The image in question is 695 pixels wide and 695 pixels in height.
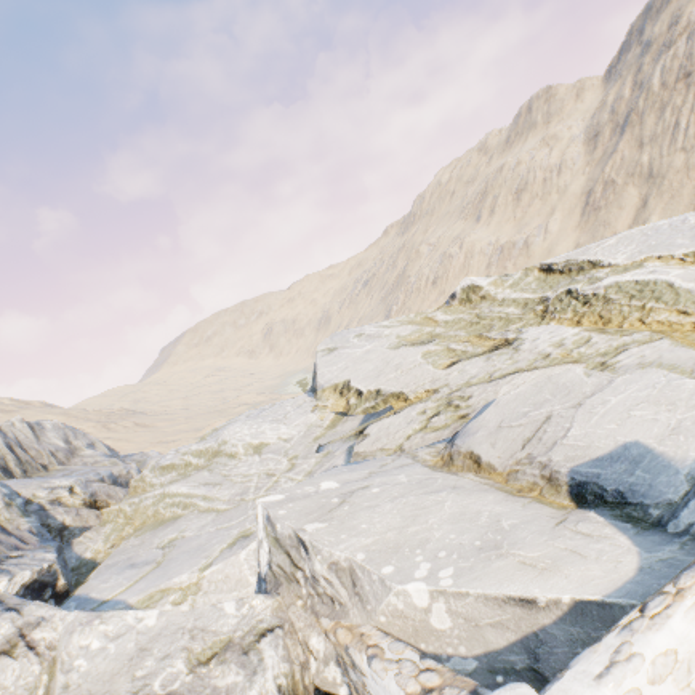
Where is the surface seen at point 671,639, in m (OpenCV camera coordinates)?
(2.38, 2.14, 3.38)

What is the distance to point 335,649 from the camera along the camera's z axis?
5.87 metres

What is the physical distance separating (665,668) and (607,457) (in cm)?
325

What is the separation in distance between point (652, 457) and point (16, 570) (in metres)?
11.4

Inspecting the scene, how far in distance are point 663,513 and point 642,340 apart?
511 cm

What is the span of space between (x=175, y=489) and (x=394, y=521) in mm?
9778

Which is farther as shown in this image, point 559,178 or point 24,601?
point 559,178

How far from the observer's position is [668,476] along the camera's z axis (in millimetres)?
5617

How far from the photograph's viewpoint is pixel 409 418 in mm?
11506

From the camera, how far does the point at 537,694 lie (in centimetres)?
322

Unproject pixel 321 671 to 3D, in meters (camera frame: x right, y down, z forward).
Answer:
(-0.31, 4.01, 6.11)

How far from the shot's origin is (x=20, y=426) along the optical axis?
25.4m

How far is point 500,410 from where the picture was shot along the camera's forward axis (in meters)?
8.08

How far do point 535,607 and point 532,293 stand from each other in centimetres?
1044

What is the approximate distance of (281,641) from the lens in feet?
19.9

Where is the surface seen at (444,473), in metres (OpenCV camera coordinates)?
(1.49, 1.91, 7.50)

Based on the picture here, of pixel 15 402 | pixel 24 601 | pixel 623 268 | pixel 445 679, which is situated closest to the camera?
pixel 445 679

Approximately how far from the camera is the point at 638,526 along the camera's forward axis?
5.40 m

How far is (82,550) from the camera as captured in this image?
1504 centimetres

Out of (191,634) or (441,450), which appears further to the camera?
(441,450)

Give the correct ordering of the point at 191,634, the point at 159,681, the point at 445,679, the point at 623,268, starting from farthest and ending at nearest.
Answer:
the point at 623,268 > the point at 191,634 > the point at 159,681 > the point at 445,679

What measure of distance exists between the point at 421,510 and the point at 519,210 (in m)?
76.2

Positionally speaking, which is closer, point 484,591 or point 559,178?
point 484,591
